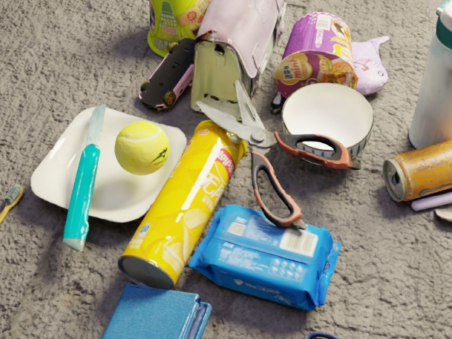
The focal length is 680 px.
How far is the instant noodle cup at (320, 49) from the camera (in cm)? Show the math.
Opposite edges: (340, 18), (282, 98)
Actual span across the view ≈ 13.6 cm
Span in pixels = √((340 − 282)² + (98 − 18)²) = 99 px
Depth = focal length × actual span / span in pixels = 680 × 13.6 / 99 = 93.4 cm
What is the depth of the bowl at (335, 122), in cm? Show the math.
Opposite edges: (281, 120), (373, 120)
Actual span across the view ≈ 11.9 cm
Span in pixels = 373 − 281 = 92 px
Depth = focal length × actual span / span in pixels = 680 × 11.9 / 92 = 88.0 cm
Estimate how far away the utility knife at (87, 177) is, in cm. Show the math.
Opposite edges: (100, 104), (72, 248)
Actual span across the view ≈ 17.9 cm
Span in pixels = √((100 − 72)² + (248 − 104)²) = 147 px
Depth = focal length × actual span / span in pixels = 680 × 17.9 / 147 = 82.8 cm
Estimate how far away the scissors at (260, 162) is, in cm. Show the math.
Opposite edges: (203, 101), (283, 227)
Actual span across the view ≈ 17.8 cm
Span in pixels = √((283 − 203)² + (227 − 101)²) = 149 px
Depth = focal length × actual span / span in pixels = 680 × 17.8 / 149 = 81.2 cm
